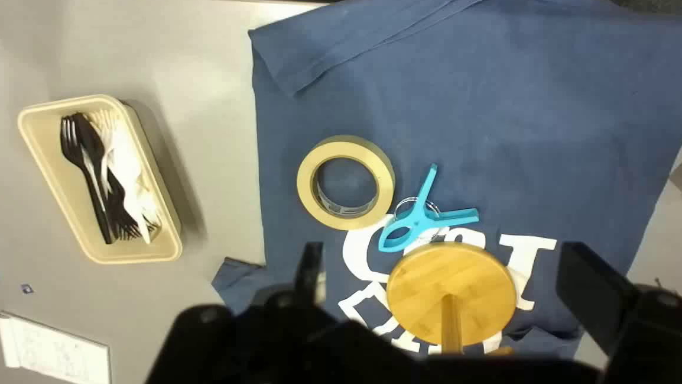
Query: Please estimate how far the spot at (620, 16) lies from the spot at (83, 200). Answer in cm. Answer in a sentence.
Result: The segment joining the spot at (620, 16) and the spot at (83, 200) has a length of 65.6 centimeters.
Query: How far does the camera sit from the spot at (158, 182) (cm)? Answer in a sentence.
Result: The z-distance from the camera to the spot at (158, 182) is 54.4 centimeters.
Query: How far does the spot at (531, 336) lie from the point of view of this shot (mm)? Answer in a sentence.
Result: The range from the camera to the spot at (531, 336) is 556 millimeters.
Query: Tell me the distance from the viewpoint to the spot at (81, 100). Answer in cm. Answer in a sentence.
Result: The spot at (81, 100) is at a depth of 49.0 centimeters.
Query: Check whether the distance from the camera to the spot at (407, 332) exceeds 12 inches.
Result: yes
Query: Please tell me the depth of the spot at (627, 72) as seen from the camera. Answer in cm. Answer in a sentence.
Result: Along the camera's viewing axis, the spot at (627, 72) is 40.7 centimeters out.
